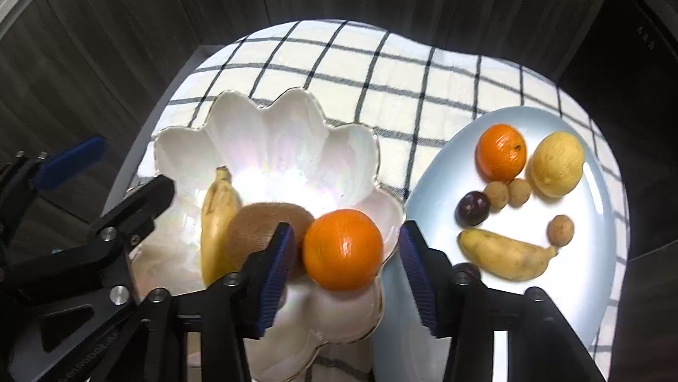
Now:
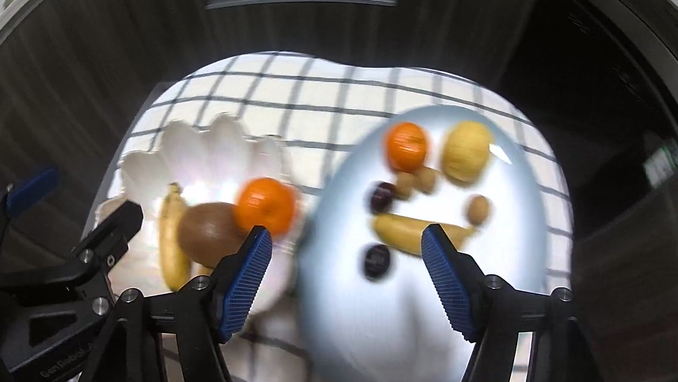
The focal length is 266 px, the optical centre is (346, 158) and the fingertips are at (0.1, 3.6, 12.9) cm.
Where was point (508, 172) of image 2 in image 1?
[590, 192]
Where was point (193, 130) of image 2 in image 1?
[254, 105]
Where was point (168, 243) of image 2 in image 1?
[213, 244]
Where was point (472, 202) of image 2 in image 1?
[558, 222]
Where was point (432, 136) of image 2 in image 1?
[527, 143]
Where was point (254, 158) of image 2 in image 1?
[330, 148]
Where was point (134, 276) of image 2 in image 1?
[167, 276]
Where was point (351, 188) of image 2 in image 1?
[439, 193]
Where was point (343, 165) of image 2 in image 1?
[432, 164]
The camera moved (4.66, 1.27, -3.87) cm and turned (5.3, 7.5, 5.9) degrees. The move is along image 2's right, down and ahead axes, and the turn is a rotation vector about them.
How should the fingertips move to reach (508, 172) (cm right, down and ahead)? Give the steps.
Match in image 1: (590, 192)
Lens distortion: too large to triangulate
Depth by eye: about 25.6 cm
Right of the camera: about 18.0 cm
Down from the camera: about 1.5 cm
From the fingertips = (right, down, depth) - fingertips = (18.0, 1.5, 25.6) - (0.1, 3.6, 12.9) = (17.9, -2.1, 12.7) cm
If I closed now, would that point be between the fingertips? no
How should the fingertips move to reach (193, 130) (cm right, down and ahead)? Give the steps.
Match in image 1: (254, 105)
Lens distortion: too large to triangulate
Depth by eye: about 22.9 cm
Right of the camera: about -14.9 cm
Down from the camera: about -2.7 cm
From the fingertips = (right, down, depth) - fingertips = (-14.9, -2.7, 22.9) - (0.1, 3.6, 12.9) = (-15.0, -6.3, 10.0) cm
If I closed now, would that point be between the fingertips? no
